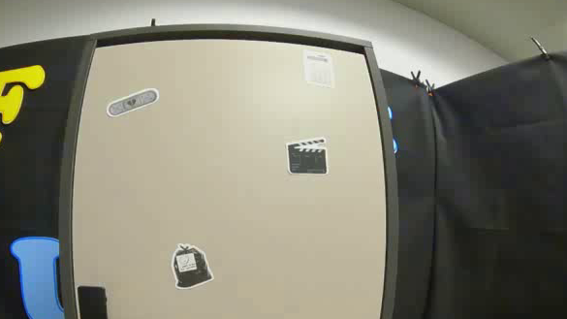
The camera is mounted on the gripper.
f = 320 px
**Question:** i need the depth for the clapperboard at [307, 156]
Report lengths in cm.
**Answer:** Roughly 35.2 cm.

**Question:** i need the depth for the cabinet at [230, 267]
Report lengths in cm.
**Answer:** Roughly 30.1 cm.

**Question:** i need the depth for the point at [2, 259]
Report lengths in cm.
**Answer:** Roughly 52.9 cm.

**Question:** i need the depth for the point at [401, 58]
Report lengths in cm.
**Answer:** Roughly 129.6 cm.

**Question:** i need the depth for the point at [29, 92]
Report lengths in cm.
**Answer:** Roughly 68.5 cm.

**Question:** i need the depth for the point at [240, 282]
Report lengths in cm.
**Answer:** Roughly 29.8 cm.

